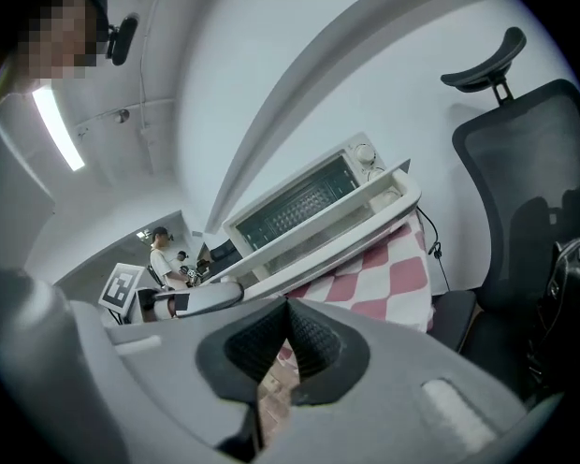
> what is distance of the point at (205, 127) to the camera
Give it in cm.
The camera is 95.2 cm from the point at (205, 127).
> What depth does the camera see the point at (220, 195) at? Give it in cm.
The camera is 138.1 cm from the point at (220, 195).
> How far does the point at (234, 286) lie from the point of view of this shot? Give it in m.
0.155 m, roughly.
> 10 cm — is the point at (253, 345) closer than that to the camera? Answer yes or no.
yes
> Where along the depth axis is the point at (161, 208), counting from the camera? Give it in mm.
Looks like 2139 mm.
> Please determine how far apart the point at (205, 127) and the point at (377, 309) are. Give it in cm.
It's about 155.3 cm.
